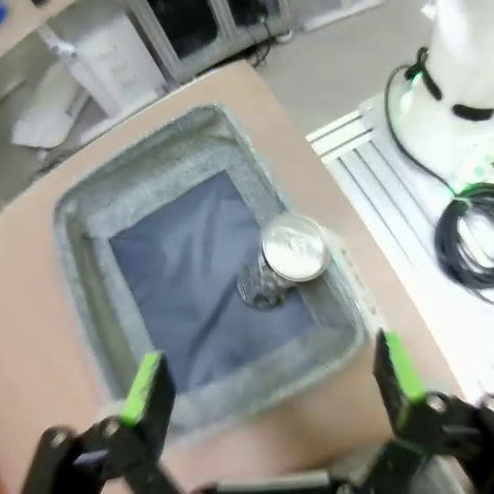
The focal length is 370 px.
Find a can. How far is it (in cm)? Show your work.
Location: (291, 257)
Endpoints: (261, 236), (296, 283)
Span in the image = √((296 - 261)² + (283 - 236)²) = 59 px
Physical span ≈ 4.1 cm
Distance = focal length × physical span / span in the image = 370 × 4.1 / 59 = 25.7 cm
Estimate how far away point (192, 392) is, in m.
0.358
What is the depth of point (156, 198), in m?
0.418
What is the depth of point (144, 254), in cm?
40.8
